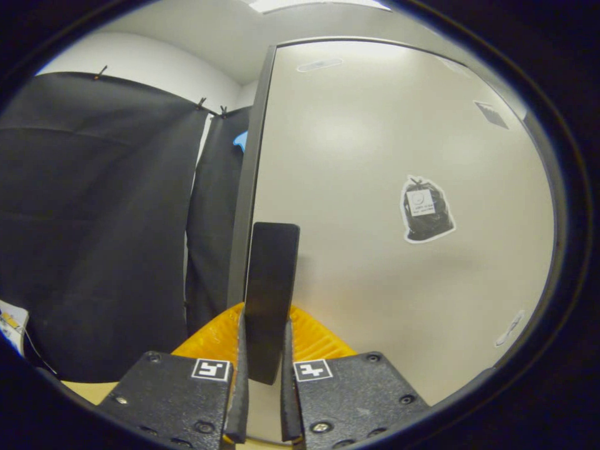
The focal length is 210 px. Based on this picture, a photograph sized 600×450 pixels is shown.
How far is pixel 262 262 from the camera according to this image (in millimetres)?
120

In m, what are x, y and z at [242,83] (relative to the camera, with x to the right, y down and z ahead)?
(-0.461, -1.545, 1.398)

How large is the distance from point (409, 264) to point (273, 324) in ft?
0.332

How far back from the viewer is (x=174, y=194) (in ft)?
1.466

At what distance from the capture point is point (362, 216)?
14.0cm

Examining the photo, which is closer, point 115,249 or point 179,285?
point 115,249

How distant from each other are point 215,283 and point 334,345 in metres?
0.386

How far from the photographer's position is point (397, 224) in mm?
130

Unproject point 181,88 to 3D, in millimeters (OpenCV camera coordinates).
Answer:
(-808, -1191, 962)

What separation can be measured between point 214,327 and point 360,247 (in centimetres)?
11.3

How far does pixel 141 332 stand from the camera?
331 millimetres

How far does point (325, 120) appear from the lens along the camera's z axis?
0.540 ft

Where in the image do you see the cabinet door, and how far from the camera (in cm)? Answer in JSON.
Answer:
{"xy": [394, 207], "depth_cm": 13.3}

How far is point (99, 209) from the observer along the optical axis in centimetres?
28.1

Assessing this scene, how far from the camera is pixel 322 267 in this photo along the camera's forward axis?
5.72 inches

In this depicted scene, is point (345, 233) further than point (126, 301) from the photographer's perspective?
No

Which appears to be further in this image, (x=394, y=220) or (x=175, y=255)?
(x=175, y=255)

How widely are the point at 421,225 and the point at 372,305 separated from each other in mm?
71
